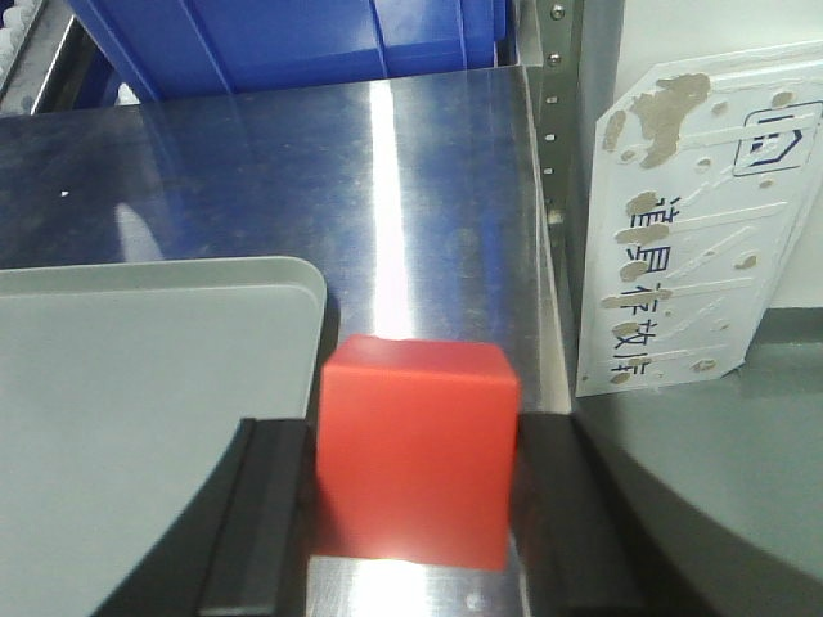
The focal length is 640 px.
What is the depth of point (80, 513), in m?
0.31
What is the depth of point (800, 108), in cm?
75.4
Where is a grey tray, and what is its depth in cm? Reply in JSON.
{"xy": [135, 365], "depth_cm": 36.0}
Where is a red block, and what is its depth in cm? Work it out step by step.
Location: (418, 414)
Edge pixels: (318, 442), (512, 458)
Size in the image = sqrt((512 - 318)^2 + (458 - 442)^2) = 195 px
Physical size ≈ 3.1 cm
Distance = focal length * physical size / size in the image = 640 * 3.1 / 195 = 10.2 cm
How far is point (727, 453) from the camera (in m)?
1.07
